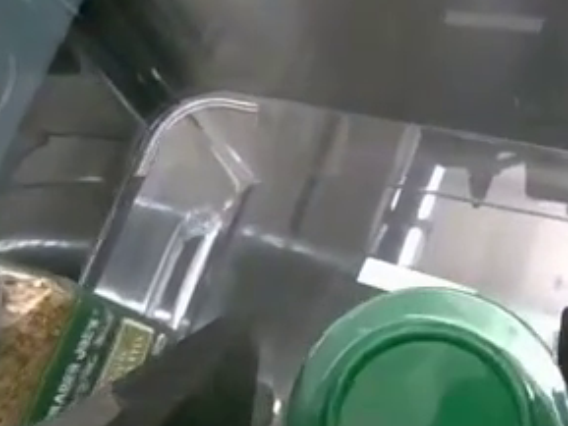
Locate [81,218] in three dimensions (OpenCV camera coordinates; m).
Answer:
(-0.079, 0.002, 0.263)

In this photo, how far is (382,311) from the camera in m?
0.103

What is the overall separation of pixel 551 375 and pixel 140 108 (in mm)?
220

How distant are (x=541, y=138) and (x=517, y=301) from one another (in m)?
0.061

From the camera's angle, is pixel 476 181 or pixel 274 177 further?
pixel 274 177

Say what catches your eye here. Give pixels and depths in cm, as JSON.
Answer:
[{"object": "ribbed green lid", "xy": [431, 425], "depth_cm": 9.4}]

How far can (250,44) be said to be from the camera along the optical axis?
27.3 centimetres

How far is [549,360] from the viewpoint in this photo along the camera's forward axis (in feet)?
0.304

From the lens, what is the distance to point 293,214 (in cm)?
23.8

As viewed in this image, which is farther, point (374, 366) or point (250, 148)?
point (250, 148)

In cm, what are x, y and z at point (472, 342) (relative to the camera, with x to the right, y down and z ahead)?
(2.9, 2.0, 9.6)

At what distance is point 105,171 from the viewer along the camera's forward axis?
0.268m

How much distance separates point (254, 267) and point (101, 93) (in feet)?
0.362

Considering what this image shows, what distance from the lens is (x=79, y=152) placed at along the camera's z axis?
27.5 cm

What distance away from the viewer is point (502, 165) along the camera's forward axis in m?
0.221

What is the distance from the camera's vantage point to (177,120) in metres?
0.268

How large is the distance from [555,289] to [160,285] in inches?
5.54

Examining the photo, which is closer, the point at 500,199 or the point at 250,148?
the point at 500,199
